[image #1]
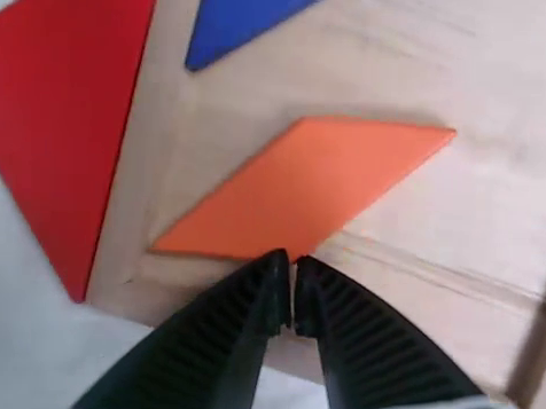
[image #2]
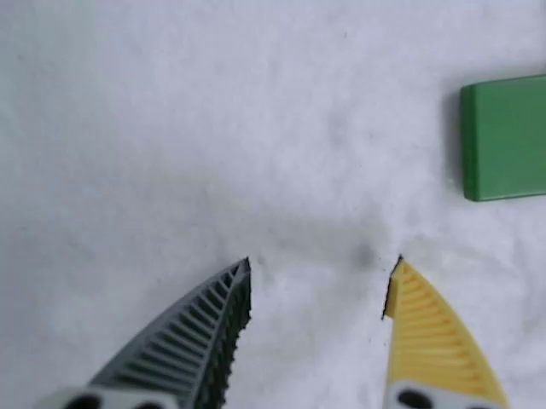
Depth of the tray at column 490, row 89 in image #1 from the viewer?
About 116 mm.

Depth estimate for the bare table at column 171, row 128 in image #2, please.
About 128 mm.

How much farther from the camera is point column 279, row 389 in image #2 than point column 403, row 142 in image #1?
24 mm.

